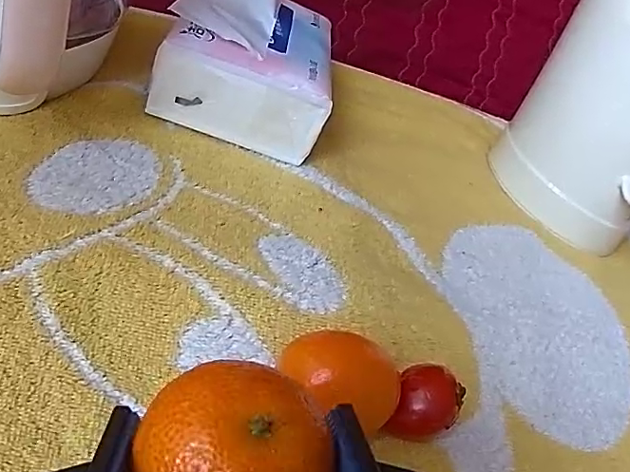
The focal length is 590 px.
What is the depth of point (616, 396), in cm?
25.4
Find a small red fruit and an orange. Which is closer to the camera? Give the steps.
Small red fruit: at (430, 397), depth ≈ 19.2 cm
Orange: at (230, 448), depth ≈ 9.6 cm
Compare the depths: 9.6 < 19.2
Answer: orange
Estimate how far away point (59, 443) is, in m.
0.165
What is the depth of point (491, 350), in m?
0.248
